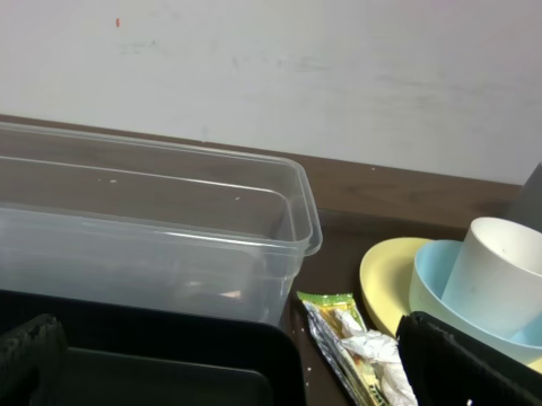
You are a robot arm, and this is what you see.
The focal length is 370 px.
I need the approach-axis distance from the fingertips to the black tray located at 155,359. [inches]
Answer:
4.5
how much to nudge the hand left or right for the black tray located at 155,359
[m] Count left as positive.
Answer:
+0.053
